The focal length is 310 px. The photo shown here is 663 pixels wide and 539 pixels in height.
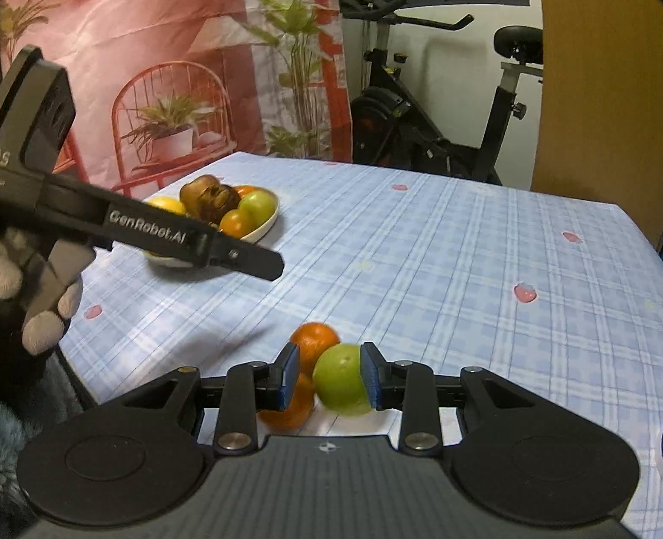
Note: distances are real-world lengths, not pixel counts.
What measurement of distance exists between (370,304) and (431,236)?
13.6 centimetres

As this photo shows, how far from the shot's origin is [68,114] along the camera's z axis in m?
0.13

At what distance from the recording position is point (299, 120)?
45.25 inches

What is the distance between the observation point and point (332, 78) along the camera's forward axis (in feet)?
3.70

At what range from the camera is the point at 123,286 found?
13.35 inches

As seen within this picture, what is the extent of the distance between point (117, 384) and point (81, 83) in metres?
0.97

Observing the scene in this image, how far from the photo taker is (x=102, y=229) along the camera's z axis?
108 millimetres

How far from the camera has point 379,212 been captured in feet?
1.39

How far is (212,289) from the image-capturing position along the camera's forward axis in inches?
12.77

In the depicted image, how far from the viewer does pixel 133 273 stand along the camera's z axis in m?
0.36

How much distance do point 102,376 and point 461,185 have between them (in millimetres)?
550

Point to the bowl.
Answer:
(256, 235)

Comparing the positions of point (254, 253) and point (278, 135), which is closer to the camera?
point (254, 253)

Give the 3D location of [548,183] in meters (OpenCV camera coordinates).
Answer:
(0.440, -0.174, 0.525)

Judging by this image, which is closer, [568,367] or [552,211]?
[568,367]

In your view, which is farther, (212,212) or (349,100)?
(349,100)

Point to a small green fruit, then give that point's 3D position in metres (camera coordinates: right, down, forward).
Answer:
(340, 380), at (0.005, 0.056, 0.156)

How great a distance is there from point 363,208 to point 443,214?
0.11 m

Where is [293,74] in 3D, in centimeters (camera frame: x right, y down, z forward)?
(-13.8, -73.6, 104.3)
